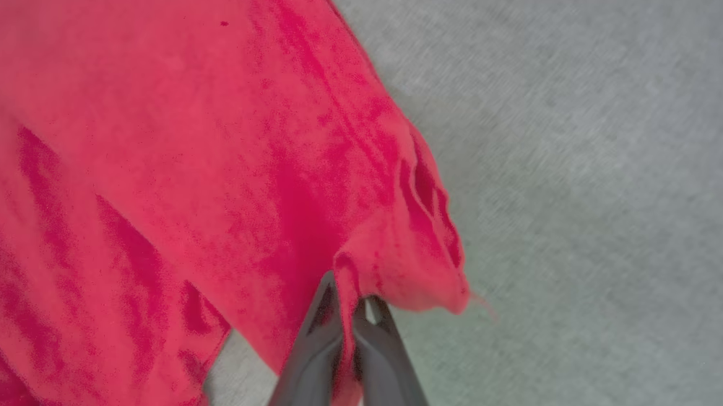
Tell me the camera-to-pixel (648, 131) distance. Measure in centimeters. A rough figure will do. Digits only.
15
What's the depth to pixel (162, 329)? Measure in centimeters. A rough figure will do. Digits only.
14
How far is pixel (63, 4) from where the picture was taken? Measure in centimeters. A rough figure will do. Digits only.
14
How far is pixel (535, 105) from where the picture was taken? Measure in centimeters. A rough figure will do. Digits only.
15
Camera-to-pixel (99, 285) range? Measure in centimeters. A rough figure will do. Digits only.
14
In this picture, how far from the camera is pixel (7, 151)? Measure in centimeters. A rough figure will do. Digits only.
14
